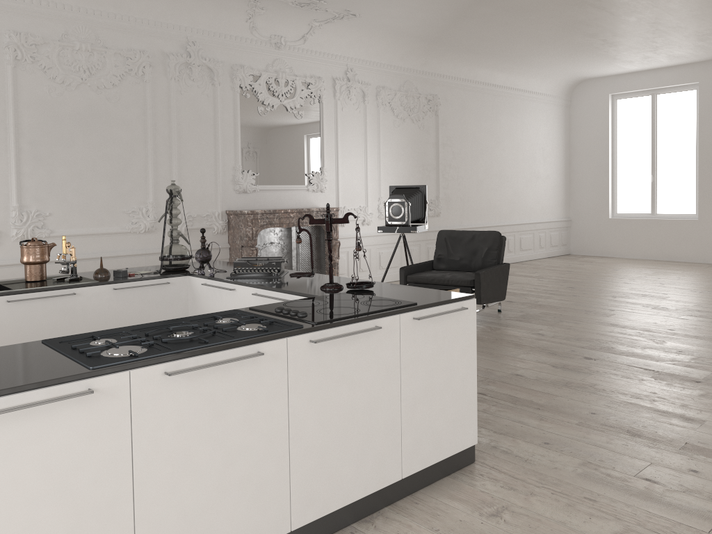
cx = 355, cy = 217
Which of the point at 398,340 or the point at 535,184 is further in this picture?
the point at 535,184

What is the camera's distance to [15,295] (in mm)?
3573

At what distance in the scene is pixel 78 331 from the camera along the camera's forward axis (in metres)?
3.81

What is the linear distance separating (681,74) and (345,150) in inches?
285

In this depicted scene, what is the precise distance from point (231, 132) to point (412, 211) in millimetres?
2516

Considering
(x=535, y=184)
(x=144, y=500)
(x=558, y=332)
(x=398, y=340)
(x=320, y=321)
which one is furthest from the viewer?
(x=535, y=184)

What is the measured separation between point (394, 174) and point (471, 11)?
2.85 meters

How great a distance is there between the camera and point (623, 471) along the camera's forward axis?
10.1 ft

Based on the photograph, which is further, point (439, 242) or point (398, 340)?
point (439, 242)

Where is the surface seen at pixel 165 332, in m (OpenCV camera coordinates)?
(-0.75, 0.45, 2.42)

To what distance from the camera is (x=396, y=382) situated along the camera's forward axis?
110 inches

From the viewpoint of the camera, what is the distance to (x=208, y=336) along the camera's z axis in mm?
2326

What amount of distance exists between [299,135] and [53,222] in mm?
3426

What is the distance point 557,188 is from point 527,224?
1.42 meters

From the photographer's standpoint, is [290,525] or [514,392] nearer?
[290,525]

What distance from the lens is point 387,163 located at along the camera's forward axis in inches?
386

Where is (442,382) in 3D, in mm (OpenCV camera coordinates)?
(425, 806, 3017)

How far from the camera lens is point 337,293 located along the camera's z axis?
3316 millimetres

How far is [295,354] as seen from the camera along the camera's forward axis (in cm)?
240

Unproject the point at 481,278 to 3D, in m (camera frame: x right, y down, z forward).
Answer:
(1.31, 0.63, 6.43)

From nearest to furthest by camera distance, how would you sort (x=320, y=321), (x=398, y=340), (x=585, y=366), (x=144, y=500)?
(x=144, y=500), (x=320, y=321), (x=398, y=340), (x=585, y=366)

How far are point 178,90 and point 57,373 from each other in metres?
5.97

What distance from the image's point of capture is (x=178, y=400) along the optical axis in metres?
2.07
